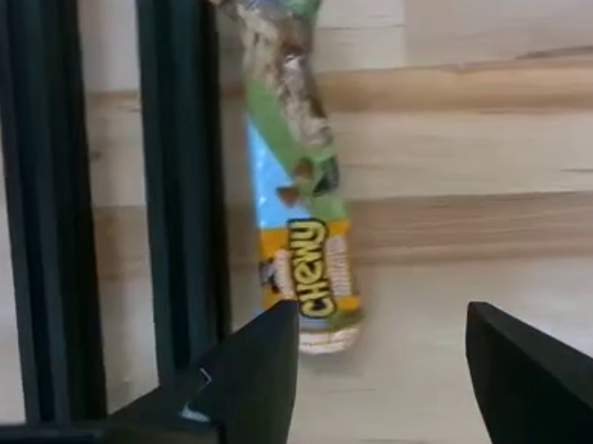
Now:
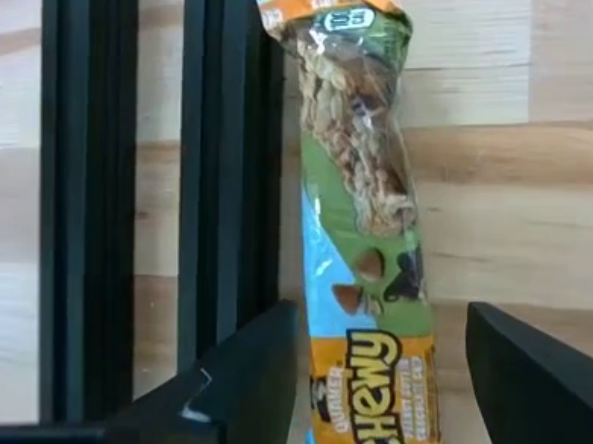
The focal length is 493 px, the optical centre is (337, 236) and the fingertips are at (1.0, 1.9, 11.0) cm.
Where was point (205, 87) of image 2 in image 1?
[159, 40]
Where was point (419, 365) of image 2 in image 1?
[341, 242]
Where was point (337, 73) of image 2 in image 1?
[270, 29]
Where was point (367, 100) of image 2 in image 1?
[294, 49]
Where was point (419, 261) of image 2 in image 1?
[335, 167]
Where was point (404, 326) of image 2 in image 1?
[329, 214]
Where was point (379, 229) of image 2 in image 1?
[307, 144]
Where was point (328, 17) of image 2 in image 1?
out of view
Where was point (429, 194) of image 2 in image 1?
[337, 121]
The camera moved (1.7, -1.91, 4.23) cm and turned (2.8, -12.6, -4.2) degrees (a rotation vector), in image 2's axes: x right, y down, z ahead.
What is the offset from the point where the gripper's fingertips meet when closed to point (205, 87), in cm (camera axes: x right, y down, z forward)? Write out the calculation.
Match in image 1: (159, 40)
Lens distortion: small
With the camera's turn undone = (159, 40) rotated by (-2.8, 12.6, 4.2) degrees = (289, 68)
Disparity in x = 289 - 205 = 84 px
Pixels from centre = 289 - 337 = -48 px
Depth = (focal length * move right - pixels from centre * move ahead) / disparity = (493 * 1.7 - (-48) * 4.23) / 84 = (838.1 - (-203.04)) / 84 = 1041.14 / 84 = 12.4 cm
Right of the camera = (x - centre x) * depth / focal length = (205 - 337) * 12.4 / 493 = -3.3 cm
Down from the camera = (y - centre y) * depth / focal length = (87 - 236) * 12.4 / 493 = -3.7 cm
From the fingertips = (right, down, depth) - fingertips = (-3.3, -3.7, 12.4) - (1.0, 1.9, 11.0) = (-4.3, -5.6, 1.4) cm
Is that point where the fingertips would close? no
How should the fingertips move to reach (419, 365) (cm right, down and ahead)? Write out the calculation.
Match in image 1: (341, 242)
Lens distortion: small
With the camera's turn undone = (341, 242) rotated by (-2.8, 12.6, 4.2) degrees = (450, 271)
Disparity in y = 271 - 365 = -94 px
Pixels from centre = 271 - 236 = 35 px
Depth = (focal length * move down - pixels from centre * move ahead) / disparity = (493 * (-1.91) - 35 * 4.23) / (-94) = (-941.63 - 148.05) / (-94) = -1089.68 / (-94) = 11.6 cm
Right of the camera = (x - centre x) * depth / focal length = (419 - 337) * 11.6 / 493 = 1.9 cm
Down from the camera = (y - centre y) * depth / focal length = (365 - 236) * 11.6 / 493 = 3.0 cm
From the fingertips = (right, down, depth) - fingertips = (1.9, 3.0, 11.6) - (1.0, 1.9, 11.0) = (0.9, 1.1, 0.6) cm
Is that point where the fingertips would close? maybe
